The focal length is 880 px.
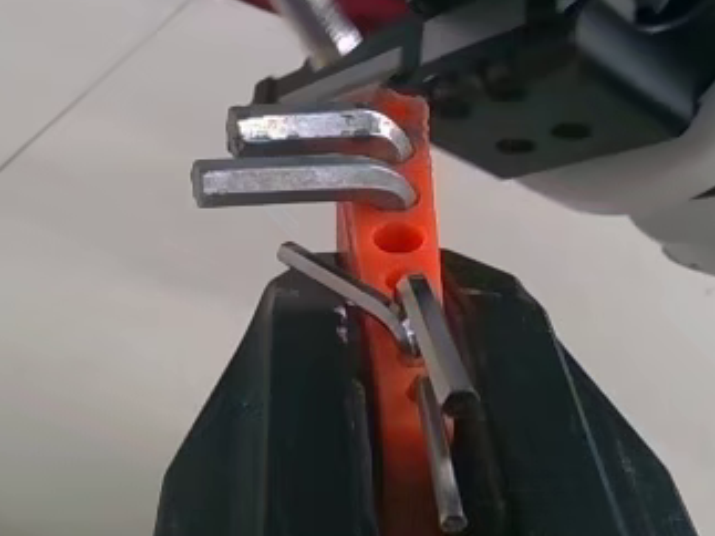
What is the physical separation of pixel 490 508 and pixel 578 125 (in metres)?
0.073

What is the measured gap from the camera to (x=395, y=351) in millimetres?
75

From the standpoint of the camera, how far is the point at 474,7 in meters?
0.106

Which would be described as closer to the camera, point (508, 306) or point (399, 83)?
point (508, 306)

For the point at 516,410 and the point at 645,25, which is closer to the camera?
the point at 516,410

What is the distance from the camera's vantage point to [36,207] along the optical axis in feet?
1.057

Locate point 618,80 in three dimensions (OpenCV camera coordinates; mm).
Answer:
(32, -23, 110)

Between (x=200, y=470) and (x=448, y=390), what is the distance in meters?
0.019

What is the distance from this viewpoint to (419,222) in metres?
0.083

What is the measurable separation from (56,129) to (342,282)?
331mm

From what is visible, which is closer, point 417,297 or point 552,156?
point 417,297

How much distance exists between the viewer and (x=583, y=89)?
0.361 feet

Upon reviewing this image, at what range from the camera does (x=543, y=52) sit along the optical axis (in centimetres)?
10.1

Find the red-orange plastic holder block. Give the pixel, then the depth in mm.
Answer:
(392, 255), 81 mm

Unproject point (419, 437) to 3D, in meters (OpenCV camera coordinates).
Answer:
(0.005, 0.013, 0.070)

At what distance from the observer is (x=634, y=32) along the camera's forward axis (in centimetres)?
11.3

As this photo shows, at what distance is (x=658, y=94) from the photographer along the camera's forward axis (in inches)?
4.65

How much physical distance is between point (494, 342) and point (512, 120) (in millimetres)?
52
